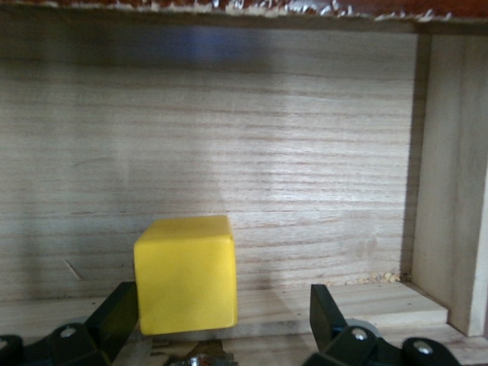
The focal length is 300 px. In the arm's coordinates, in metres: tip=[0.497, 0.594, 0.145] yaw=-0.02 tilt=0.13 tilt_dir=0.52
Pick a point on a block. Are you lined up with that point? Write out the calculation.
Block: pixel (185, 274)
Spot straight below the gripper: (226, 291)
Offset right in the image ≈ -0.020 m
Offset up in the image ≈ 0.017 m
Image right, in the arm's axes = (cos(yaw), sin(yaw)) = (cos(-0.02), sin(-0.02)) = (1.000, -0.020)
Image up, in the arm's axes = (-sin(yaw), cos(yaw)) = (0.020, 1.000)
Move = offset right * image right + offset up * image up = -0.020 * (1.000, -0.020) + 0.017 * (0.020, 1.000) = (-0.020, 0.017) m
Target = tip + move = (0.497, 0.594) + (-0.020, 0.017) = (0.477, 0.611) m
Length of the move = sqrt((-0.020)^2 + 0.017^2) = 0.026 m
Lined up (within 0.02 m)? 0.026 >= 0.02, so no
